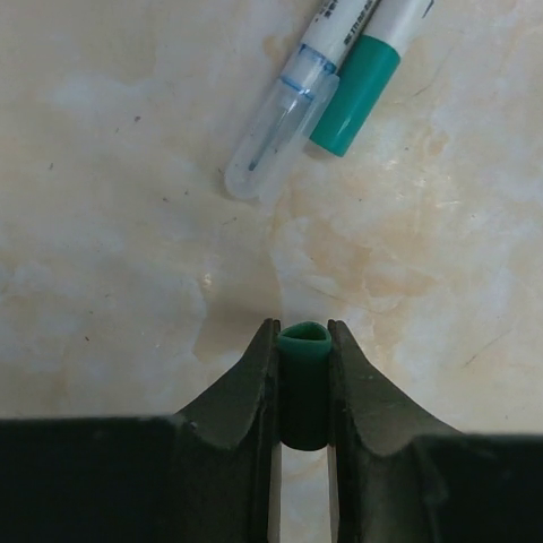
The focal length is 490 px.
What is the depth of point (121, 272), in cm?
15.0
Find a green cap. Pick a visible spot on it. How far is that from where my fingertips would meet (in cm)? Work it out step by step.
Where the fingertips would meet: pixel (306, 335), depth ≈ 14.9 cm
Green cap: pixel (373, 59), depth ≈ 12.4 cm
Forward = object depth - fingertip depth = 12.4 - 14.9 = -2.5 cm
Right of the fingertips ≈ 1.7 cm
Down from the fingertips ≈ -7.3 cm
Total distance = √(forward² + right² + down²) = √((-2.5)² + 1.7² + (-7.3)²) = 7.9 cm
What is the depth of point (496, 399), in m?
0.175
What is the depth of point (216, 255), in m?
0.150
